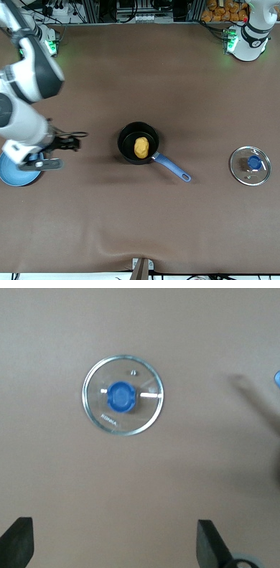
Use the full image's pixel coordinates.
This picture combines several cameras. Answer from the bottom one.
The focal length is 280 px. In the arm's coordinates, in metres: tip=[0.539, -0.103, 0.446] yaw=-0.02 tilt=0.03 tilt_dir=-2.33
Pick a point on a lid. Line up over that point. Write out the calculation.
Lid: at (122, 395)
Where the gripper would land: (132, 436)
Offset right in the picture ≈ -0.015 m
Offset up in the picture ≈ 0.087 m
Picture right, in the arm's axes = (cos(yaw), sin(yaw)) = (cos(-0.02), sin(-0.02)) = (1.000, -0.020)
Picture up, in the arm's axes = (-sin(yaw), cos(yaw)) = (0.020, 1.000)
Move = offset right · picture right + offset up · picture up = -0.015 · (1.000, -0.020) + 0.087 · (0.020, 1.000) = (-0.013, 0.087) m
Goal = tip + move = (0.539, -0.103) + (-0.013, 0.087) = (0.526, -0.016) m
Length of the move = √((-0.013)² + 0.087²) = 0.088 m
Lined up already (within 0.02 m)? 0.088 ≥ 0.02, so no
